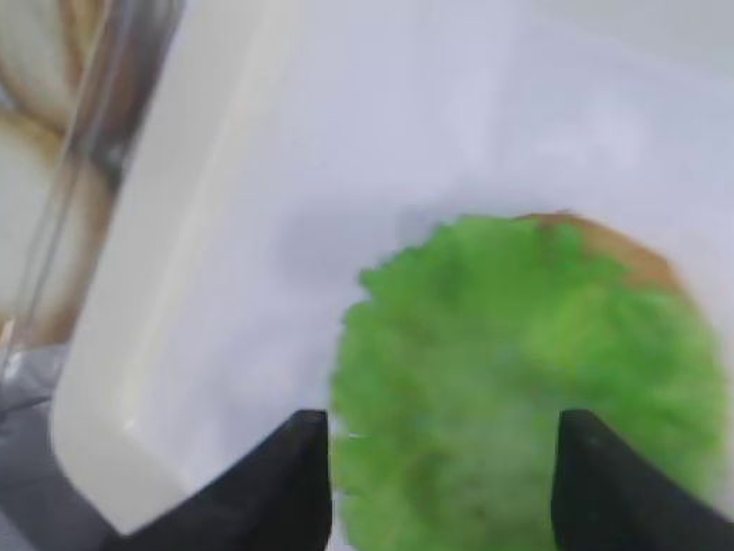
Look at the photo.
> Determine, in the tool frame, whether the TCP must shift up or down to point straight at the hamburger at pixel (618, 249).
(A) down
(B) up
(B) up
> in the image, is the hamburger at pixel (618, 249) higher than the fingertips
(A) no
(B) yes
(B) yes
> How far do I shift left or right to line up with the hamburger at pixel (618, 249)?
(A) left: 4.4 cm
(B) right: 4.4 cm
(B) right: 4.4 cm
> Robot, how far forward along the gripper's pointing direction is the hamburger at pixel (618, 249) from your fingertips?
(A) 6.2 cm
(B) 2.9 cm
(A) 6.2 cm
